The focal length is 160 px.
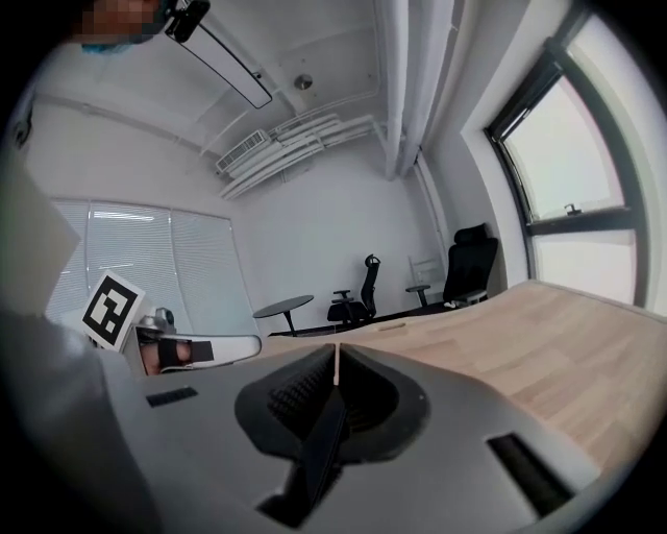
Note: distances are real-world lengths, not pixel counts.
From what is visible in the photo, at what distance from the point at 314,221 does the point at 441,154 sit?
6.298ft

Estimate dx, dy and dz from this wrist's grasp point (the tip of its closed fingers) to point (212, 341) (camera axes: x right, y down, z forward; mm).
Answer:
(-112, 18, 13)

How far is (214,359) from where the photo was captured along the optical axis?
0.12 metres

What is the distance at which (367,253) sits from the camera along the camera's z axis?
2246 mm

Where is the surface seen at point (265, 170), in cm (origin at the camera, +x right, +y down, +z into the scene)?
(-110.6, -152.1, 212.4)

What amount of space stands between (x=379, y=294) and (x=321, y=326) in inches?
42.18

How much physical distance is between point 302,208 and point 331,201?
1.619 feet

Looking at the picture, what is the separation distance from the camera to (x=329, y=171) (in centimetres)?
230.7

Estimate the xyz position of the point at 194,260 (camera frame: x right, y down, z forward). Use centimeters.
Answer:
(-196.8, -9.9, 175.7)

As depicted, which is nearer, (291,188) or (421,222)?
(421,222)

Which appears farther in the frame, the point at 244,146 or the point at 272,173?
the point at 272,173

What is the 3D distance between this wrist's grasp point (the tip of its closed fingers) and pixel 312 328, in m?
2.60

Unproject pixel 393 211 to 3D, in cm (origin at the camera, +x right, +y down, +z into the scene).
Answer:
(82.5, -80.3, 210.6)

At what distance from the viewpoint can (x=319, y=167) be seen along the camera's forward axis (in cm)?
234.6

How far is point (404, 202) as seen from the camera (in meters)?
2.05

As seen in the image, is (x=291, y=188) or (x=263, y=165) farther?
(x=291, y=188)

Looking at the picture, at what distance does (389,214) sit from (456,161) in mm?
1123

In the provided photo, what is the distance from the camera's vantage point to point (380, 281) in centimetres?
221.7

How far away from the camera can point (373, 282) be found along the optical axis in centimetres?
180.9

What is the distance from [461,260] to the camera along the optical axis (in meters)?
1.22

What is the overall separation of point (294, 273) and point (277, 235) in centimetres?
72.4

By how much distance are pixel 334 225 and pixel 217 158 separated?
257.4 cm

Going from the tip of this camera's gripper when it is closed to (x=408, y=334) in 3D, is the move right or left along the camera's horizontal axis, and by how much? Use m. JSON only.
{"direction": "right", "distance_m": 0.253}

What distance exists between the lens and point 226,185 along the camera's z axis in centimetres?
244.7

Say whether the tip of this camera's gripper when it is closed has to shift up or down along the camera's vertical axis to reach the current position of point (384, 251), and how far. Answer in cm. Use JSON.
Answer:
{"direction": "up", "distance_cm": 27.4}
